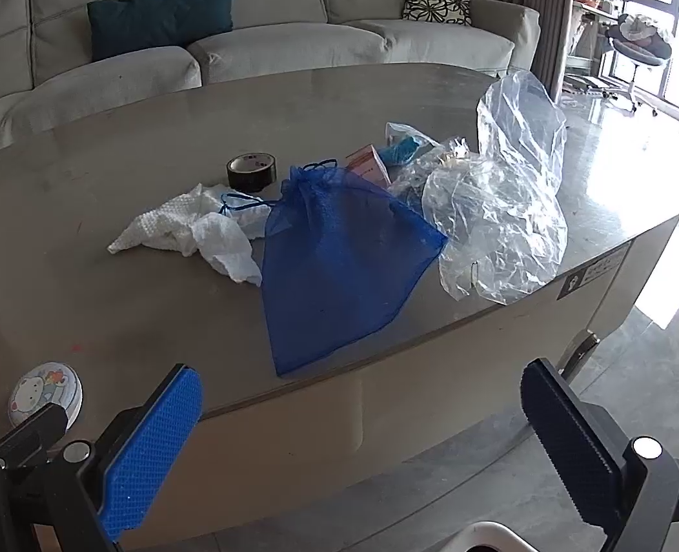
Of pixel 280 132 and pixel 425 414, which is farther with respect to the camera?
pixel 280 132

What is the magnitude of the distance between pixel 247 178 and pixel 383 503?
485 millimetres

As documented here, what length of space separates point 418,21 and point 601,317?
1.804 m

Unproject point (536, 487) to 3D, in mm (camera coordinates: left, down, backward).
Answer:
(-308, 344, -513)

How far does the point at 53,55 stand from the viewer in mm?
1201

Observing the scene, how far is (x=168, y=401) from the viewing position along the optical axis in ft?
0.304

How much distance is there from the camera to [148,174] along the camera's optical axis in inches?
15.71

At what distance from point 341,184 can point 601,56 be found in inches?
157.22

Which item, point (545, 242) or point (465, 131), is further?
point (465, 131)

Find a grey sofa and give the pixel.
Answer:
[234,28]

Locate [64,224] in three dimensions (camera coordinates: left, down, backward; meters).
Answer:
(0.281, -0.048, -0.331)

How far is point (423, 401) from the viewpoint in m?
0.306

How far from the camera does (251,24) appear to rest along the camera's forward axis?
1.553m

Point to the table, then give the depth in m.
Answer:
[40, 248], 0.303 m

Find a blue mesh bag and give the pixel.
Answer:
[337,261]

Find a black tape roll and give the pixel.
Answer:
[252,170]

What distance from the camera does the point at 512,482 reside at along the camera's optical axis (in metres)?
0.526

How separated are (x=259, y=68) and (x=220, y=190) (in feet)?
3.599

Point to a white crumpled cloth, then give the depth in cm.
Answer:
(195, 232), 26.6 cm

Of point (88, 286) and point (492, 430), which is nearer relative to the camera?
point (88, 286)

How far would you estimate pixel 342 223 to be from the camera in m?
0.252

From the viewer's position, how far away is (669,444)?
0.516 m
